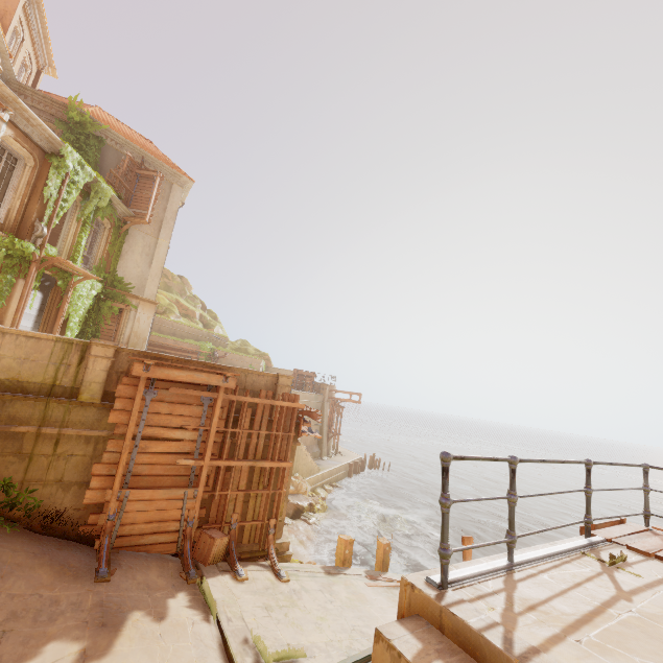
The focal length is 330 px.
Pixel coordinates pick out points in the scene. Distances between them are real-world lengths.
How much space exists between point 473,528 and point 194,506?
24812 millimetres

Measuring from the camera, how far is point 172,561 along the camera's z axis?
328 inches

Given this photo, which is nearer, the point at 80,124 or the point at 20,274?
the point at 20,274

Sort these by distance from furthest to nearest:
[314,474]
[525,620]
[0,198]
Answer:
[314,474] → [0,198] → [525,620]

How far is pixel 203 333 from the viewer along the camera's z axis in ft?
99.0

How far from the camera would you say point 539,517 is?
32.1m

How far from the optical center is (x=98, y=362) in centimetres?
845

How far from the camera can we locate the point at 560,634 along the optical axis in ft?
7.40

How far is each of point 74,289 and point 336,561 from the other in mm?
16624

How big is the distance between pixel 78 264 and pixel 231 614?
54.2ft

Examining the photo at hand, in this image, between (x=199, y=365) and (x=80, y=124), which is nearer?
(x=199, y=365)

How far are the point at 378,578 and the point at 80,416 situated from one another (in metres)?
10.4

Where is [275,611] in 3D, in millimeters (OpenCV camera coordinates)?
(-1286, 6373, 7615)

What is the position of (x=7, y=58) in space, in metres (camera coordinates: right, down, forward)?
(-14.23, -11.97, 14.68)

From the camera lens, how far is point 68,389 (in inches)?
322

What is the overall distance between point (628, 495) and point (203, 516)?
227ft

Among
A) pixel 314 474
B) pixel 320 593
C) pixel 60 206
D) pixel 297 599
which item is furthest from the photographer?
pixel 314 474

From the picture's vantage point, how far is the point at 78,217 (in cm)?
1602

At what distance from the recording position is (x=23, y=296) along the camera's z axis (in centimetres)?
1286

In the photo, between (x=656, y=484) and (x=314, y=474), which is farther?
(x=656, y=484)

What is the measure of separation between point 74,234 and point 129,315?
510 cm

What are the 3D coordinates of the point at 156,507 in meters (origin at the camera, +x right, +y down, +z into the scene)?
(-4.49, 4.51, 8.55)

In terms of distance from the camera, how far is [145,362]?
8351 mm
